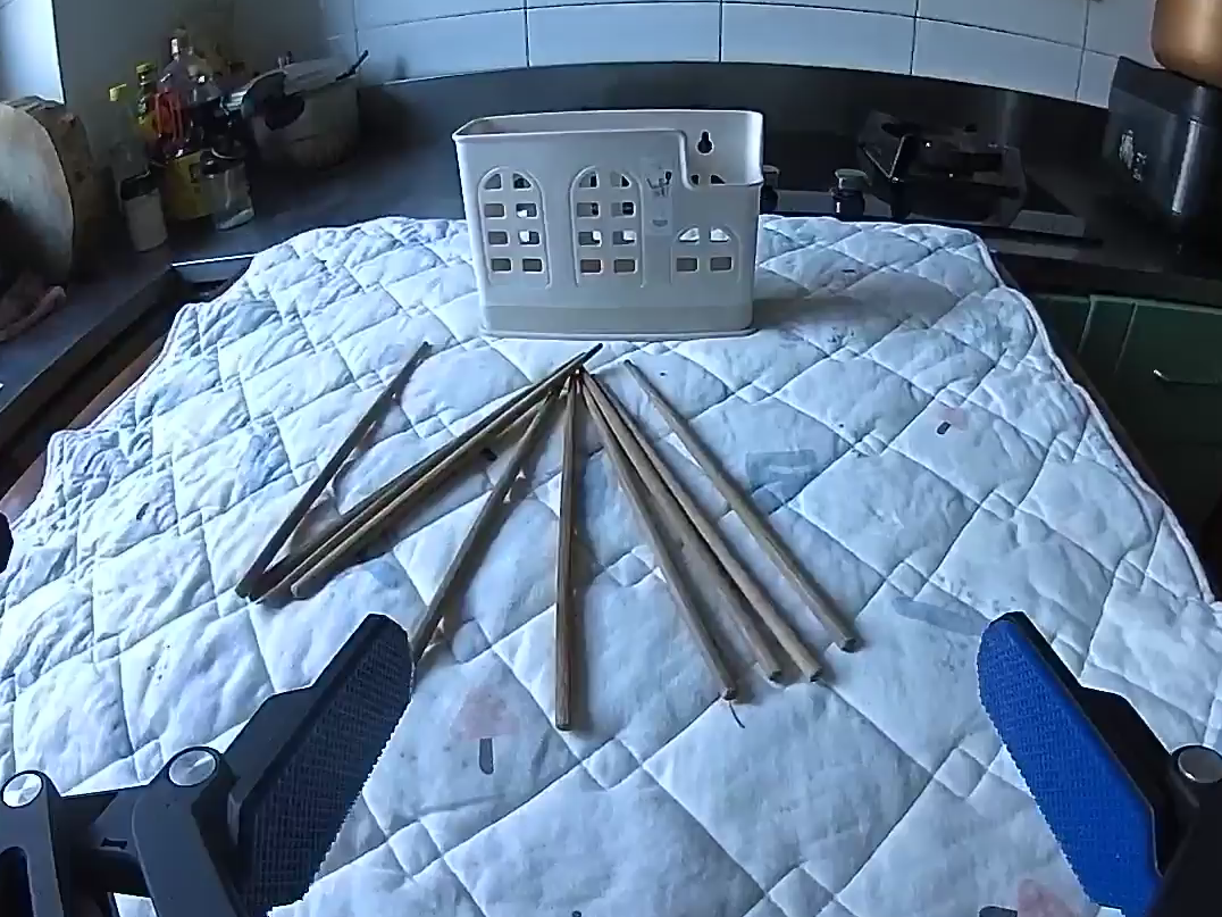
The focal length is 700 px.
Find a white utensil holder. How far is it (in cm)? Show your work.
Location: (605, 223)
Edges: (468, 224), (758, 224)
Size in pixels = 758 - 468 = 290 px
Actual size ≈ 18.8 cm
Distance = focal length × actual size / size in pixels = 700 × 18.8 / 290 = 45.4 cm
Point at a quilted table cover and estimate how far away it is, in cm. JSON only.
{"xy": [806, 900], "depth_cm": 18.2}
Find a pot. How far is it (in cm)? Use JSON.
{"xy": [1211, 33], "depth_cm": 61.2}
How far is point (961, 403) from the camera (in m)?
0.407
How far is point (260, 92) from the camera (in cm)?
80.4
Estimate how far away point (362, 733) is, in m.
0.089
